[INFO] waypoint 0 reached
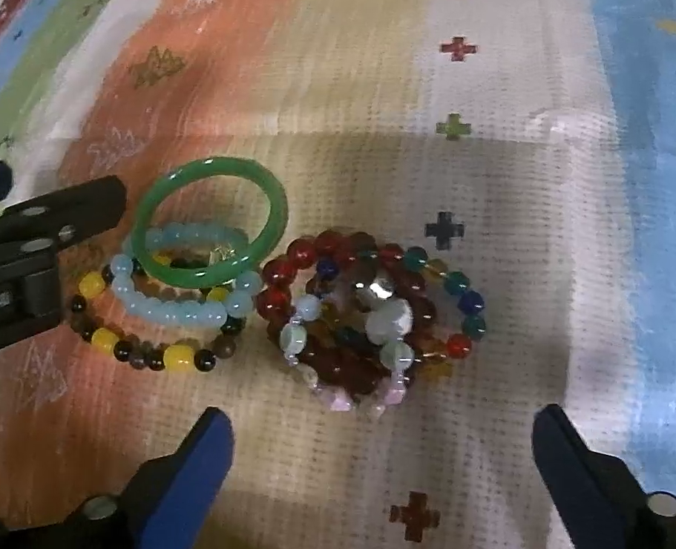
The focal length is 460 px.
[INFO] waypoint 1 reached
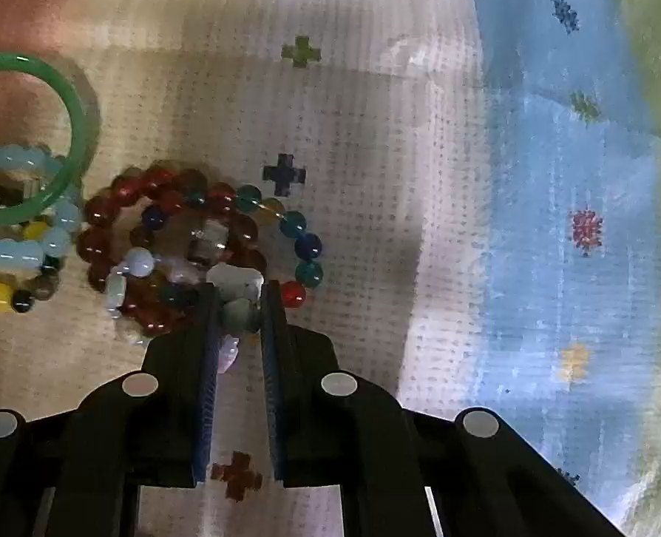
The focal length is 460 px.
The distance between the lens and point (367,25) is 179 millimeters.
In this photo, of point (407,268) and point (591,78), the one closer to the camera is point (407,268).
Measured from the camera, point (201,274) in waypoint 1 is 159 millimeters away.
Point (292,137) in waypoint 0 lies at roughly 219 millimeters from the camera.
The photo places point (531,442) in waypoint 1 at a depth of 166 millimeters.
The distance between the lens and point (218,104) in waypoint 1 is 167 millimeters.
